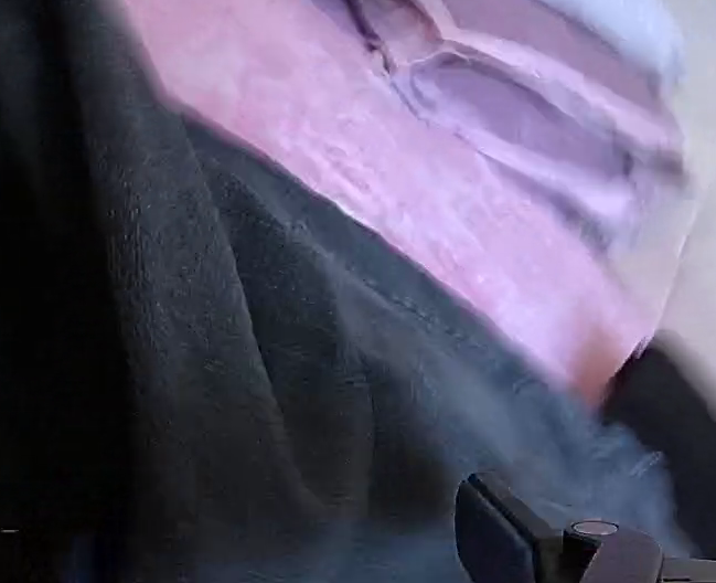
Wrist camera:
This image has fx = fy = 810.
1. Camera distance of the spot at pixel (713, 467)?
55.3 centimetres or so.
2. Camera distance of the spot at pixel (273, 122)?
54.2 centimetres or so.
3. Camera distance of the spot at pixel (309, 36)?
83.7 centimetres or so.
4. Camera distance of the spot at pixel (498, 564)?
10.3 centimetres or so.
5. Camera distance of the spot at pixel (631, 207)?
113.0 centimetres or so.
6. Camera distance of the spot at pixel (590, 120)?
102.8 centimetres or so.
